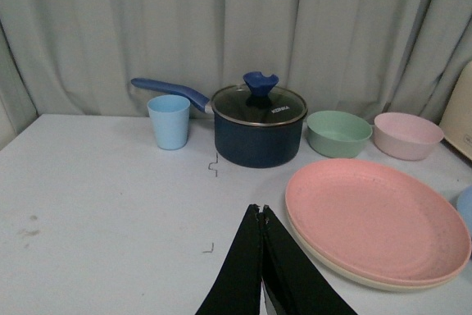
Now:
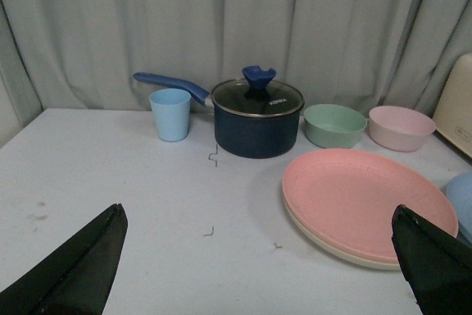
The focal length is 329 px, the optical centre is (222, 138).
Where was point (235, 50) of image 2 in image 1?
[236, 55]
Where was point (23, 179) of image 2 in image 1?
[15, 190]
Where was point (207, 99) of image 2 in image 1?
[207, 106]
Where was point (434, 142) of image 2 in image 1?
[442, 150]
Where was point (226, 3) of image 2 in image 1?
[227, 7]
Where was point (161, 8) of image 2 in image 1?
[160, 12]
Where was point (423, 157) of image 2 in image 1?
[430, 166]
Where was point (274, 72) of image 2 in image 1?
[276, 79]
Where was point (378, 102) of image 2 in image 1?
[384, 109]
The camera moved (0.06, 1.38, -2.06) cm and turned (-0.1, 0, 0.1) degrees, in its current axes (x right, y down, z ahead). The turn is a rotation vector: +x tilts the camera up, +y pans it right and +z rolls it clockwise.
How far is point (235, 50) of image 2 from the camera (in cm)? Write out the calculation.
In image 1: (236, 55)
Lens distortion: small
Without the rotation = (236, 55) rotated by (0.1, 0, -0.1) degrees = (236, 54)
Disparity in y = 54 - 50 = 4 px, too small to triangulate
Depth by eye: about 62.9 cm
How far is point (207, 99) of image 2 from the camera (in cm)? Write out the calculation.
In image 1: (207, 106)
Lens distortion: small
Without the rotation = (207, 106) rotated by (0.1, 0, -0.1) degrees = (207, 105)
Disparity in y = 105 - 99 = 6 px, too small to triangulate
Depth by eye: about 61.4 cm
